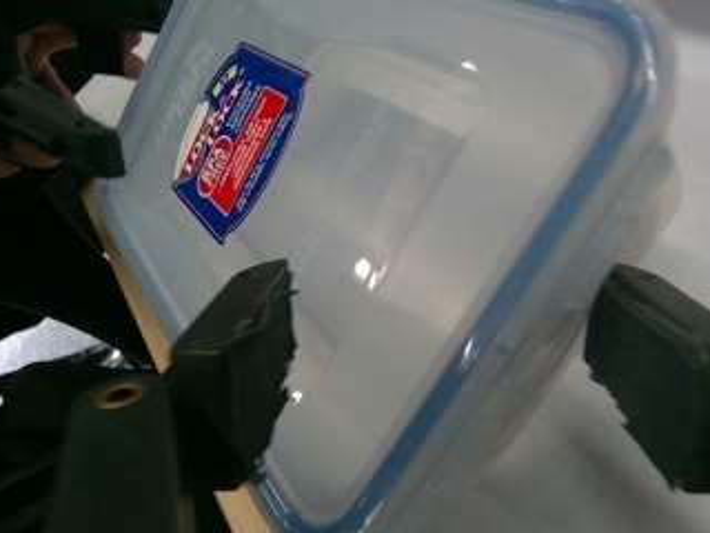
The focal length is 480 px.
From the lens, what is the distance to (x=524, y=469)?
14.1cm

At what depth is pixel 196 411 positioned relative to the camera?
7.2cm

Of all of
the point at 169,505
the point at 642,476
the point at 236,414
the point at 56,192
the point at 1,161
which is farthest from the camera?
the point at 56,192

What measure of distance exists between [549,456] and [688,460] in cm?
7.9

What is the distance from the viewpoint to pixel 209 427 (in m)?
0.072

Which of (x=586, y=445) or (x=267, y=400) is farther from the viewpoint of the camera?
(x=586, y=445)

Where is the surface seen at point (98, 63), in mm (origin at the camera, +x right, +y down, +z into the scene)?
(-159, -127, 314)

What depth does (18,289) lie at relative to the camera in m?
0.444

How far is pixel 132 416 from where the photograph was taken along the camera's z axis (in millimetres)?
64

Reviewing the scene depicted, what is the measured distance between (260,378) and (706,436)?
6.7 cm

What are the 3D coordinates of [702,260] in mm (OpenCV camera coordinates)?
(106, -2, 138)

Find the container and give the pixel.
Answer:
(407, 223)

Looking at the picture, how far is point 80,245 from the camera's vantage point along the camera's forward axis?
46.6 centimetres

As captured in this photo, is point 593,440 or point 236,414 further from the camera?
point 593,440

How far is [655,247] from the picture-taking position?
14.7cm

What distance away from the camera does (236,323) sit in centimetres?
7.7

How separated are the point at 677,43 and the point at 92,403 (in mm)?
213

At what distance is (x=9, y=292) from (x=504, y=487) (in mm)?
454
